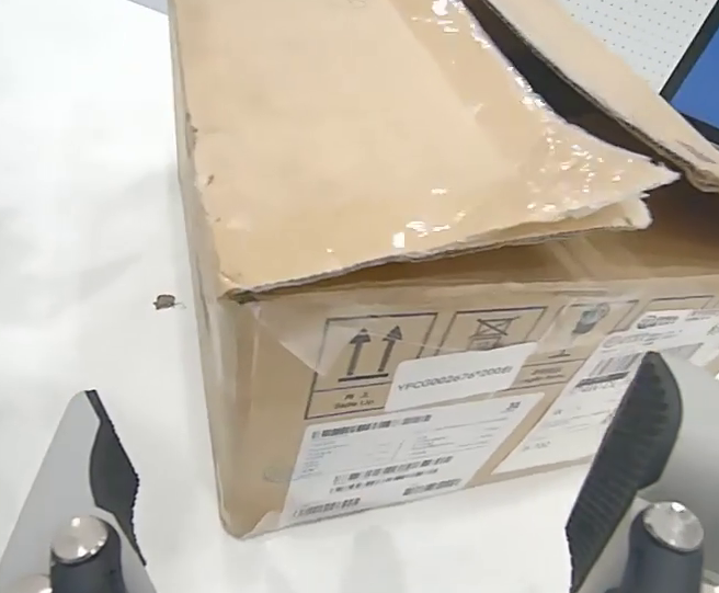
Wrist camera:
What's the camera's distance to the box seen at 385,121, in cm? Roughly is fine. About 17 cm from the camera.
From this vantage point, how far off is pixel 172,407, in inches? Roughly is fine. About 12 in.
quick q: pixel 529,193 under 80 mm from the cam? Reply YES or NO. NO.
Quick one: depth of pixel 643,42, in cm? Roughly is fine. Close to 214 cm.
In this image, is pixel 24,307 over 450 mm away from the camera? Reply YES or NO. NO.
